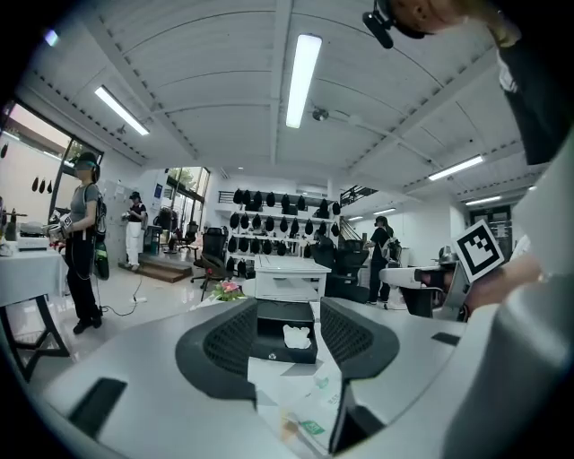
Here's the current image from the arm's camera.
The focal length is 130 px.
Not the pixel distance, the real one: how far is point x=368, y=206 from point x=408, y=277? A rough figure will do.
5.8 meters
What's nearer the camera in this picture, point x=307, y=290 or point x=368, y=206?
point x=307, y=290
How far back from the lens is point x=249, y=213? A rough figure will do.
2.3 meters
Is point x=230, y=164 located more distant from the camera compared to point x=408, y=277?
yes
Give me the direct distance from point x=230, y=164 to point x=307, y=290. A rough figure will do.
3.1 meters
